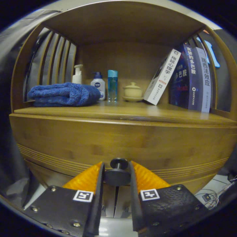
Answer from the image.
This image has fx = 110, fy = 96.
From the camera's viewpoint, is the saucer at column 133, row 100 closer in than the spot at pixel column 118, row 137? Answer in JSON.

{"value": false}

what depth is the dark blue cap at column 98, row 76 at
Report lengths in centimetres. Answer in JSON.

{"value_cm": 40.5}

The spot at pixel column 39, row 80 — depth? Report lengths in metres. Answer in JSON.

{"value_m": 0.253}

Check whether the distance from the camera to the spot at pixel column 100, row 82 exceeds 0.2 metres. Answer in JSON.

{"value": true}

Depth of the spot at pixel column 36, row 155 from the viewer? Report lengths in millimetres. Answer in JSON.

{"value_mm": 167}

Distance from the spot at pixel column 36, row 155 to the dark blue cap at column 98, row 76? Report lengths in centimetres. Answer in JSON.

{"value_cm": 38.5}

